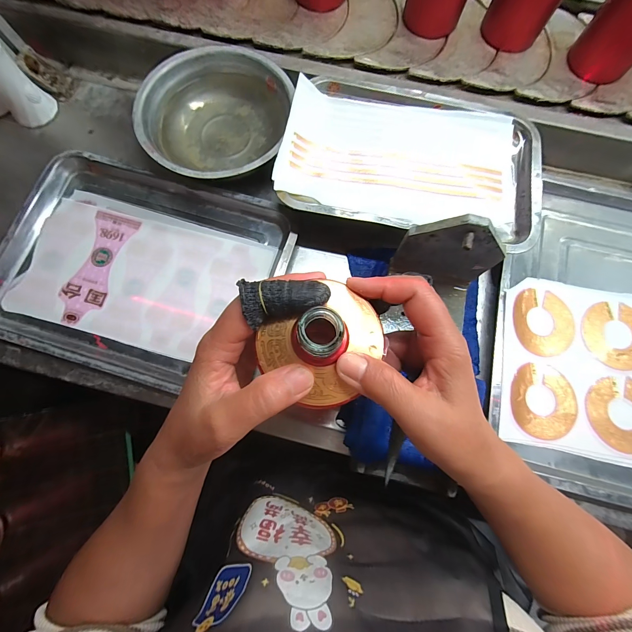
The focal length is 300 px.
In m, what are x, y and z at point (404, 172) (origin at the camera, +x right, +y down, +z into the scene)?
(0.111, -0.181, 0.374)

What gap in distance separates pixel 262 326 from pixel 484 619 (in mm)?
228

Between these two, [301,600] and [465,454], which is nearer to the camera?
[465,454]

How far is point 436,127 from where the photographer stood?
15.11 inches

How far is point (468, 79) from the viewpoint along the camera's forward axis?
16.58 inches

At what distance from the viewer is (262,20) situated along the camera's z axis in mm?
440

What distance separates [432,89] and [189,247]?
1.293 ft

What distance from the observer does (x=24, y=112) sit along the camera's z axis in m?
0.41

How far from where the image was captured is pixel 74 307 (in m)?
0.36

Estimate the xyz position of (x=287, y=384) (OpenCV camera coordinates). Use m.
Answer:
(-0.016, 0.038, 0.165)

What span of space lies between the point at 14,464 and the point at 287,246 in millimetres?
542

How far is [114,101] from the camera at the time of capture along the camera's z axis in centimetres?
44.3

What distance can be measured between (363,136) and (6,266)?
476 millimetres

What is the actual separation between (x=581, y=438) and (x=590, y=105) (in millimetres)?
441

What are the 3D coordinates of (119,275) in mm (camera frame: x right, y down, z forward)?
(-249, -51, 376)

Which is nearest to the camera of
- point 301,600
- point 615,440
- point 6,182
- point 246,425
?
point 246,425

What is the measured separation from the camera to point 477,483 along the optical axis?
18.2cm

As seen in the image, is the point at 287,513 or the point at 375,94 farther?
the point at 375,94

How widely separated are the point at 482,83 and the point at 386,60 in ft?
0.46

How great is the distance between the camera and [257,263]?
381 mm

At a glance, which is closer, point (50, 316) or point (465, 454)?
point (465, 454)

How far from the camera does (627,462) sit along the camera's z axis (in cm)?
32.6

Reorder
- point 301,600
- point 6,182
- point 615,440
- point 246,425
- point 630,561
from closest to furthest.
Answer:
point 246,425
point 301,600
point 630,561
point 615,440
point 6,182
